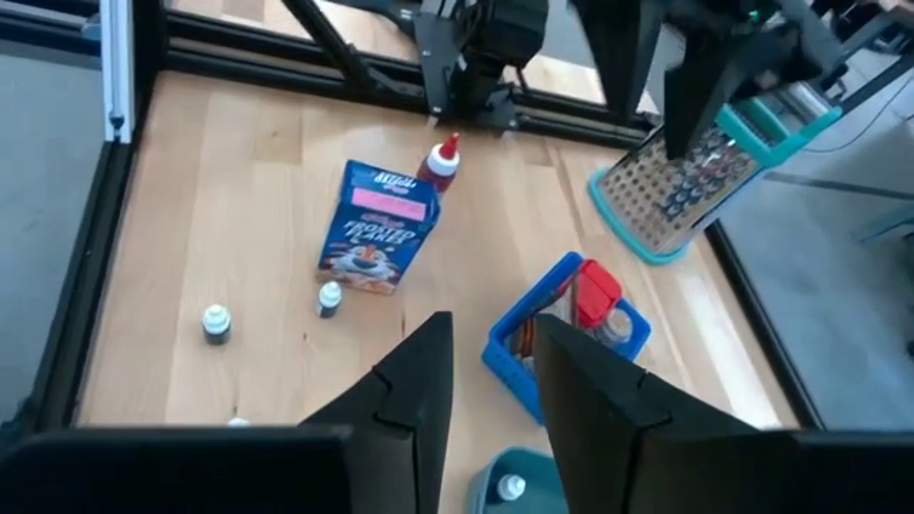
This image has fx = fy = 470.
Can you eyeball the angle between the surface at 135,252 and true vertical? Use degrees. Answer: 90°
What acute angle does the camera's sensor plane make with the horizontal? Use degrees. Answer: 38°
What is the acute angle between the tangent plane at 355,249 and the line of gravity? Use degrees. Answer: 2°
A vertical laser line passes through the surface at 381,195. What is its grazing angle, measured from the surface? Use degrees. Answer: 79°
